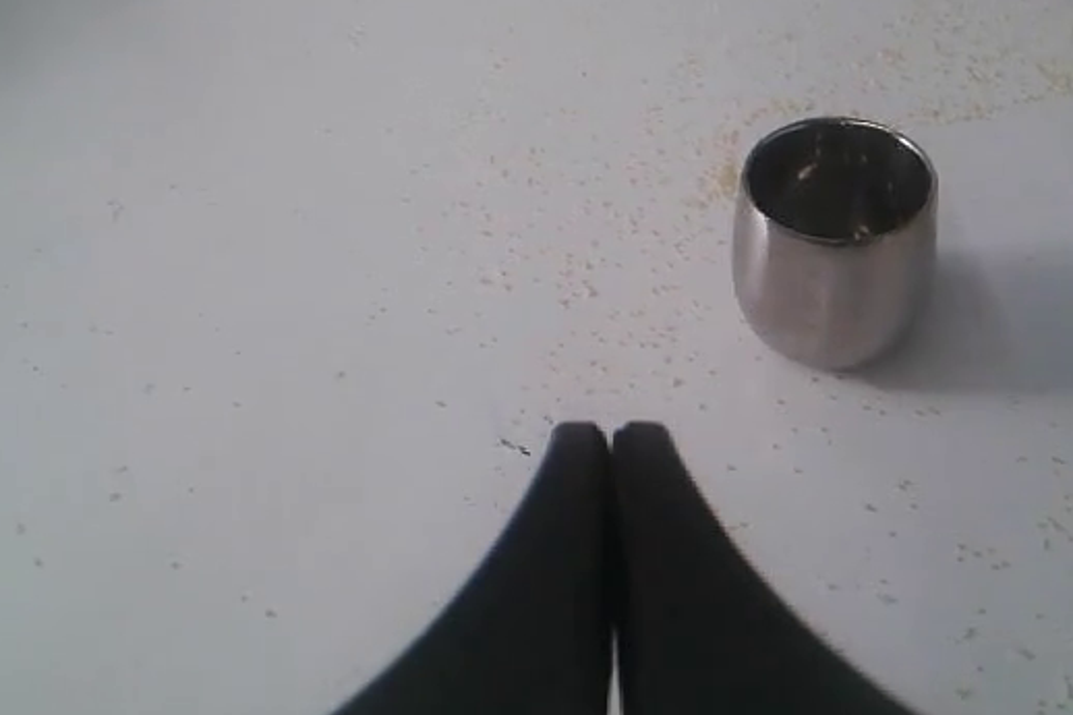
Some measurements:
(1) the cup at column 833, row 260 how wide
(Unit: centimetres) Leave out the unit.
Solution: 6.9
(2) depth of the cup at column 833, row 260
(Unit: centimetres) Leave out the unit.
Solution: 34.2
